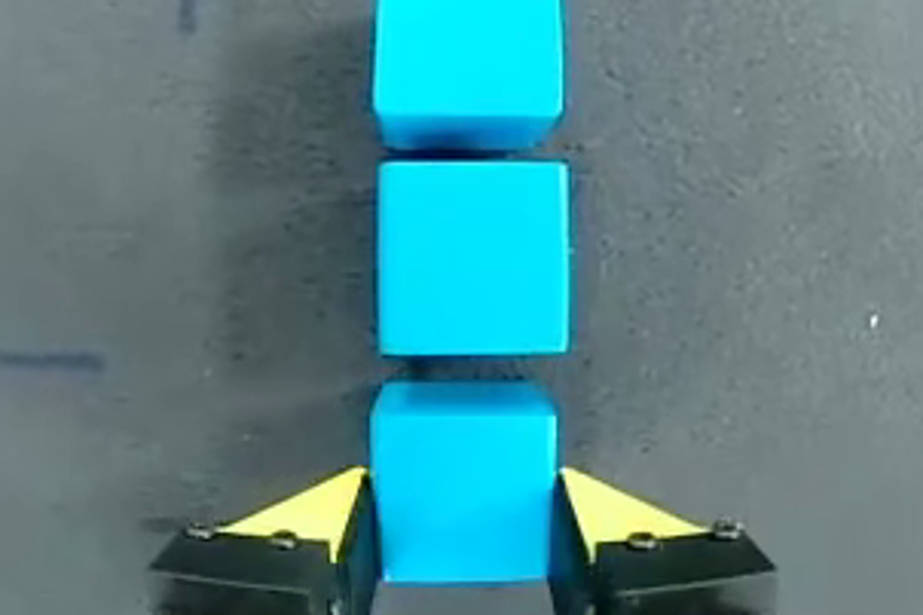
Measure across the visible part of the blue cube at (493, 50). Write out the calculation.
Actual size: about 2.9 cm
Edges: (377, 50), (560, 50)
Size in pixels = 560 - 377 = 183 px
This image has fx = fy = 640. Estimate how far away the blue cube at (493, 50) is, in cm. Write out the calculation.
Depth = focal length * actual size / size in pixels = 640 * 2.9 / 183 = 10.1 cm
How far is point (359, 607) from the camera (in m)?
0.086
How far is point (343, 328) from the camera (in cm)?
12.5
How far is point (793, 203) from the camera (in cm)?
13.2
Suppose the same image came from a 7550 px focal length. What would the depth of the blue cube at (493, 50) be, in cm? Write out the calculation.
Depth = focal length * actual size / size in pixels = 7550 * 2.9 / 183 = 119.6 cm
